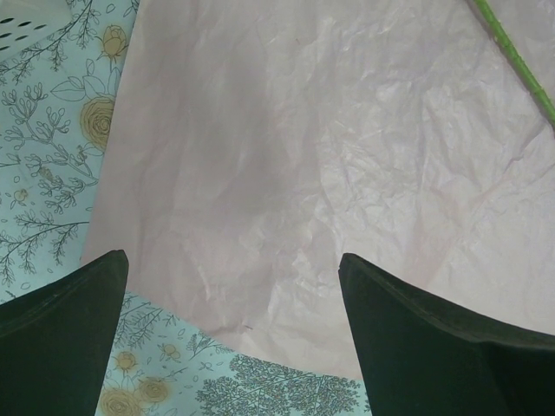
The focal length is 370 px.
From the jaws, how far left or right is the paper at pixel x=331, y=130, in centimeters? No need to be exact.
Approximately 6cm right.
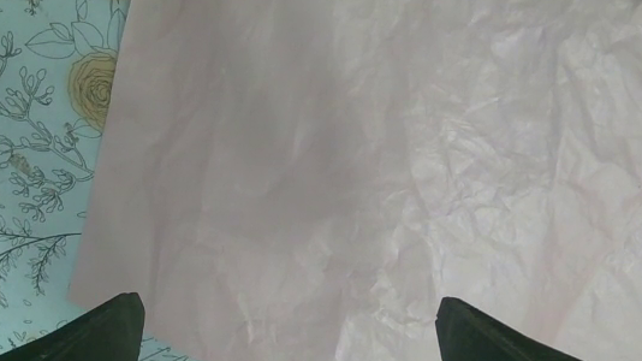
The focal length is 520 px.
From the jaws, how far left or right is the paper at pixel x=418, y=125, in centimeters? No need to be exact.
Approximately 6cm right.
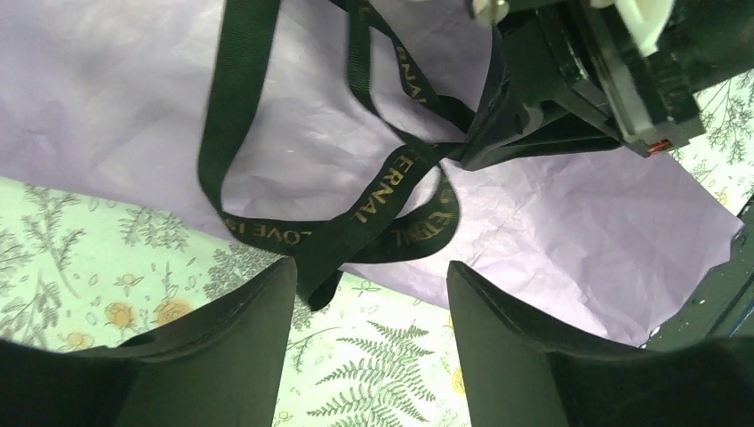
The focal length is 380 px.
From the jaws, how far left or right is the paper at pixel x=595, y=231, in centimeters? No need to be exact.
Approximately 13cm right.
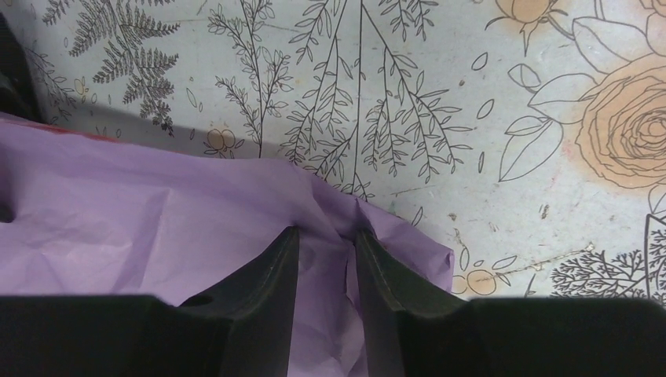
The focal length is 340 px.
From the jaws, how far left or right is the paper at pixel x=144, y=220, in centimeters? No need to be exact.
Approximately 10cm left.
